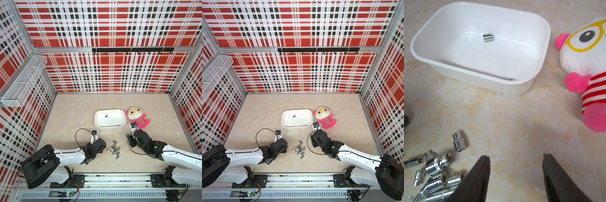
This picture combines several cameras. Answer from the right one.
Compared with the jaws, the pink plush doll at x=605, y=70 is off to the right.
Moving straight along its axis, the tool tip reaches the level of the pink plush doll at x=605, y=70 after 10.8 cm.
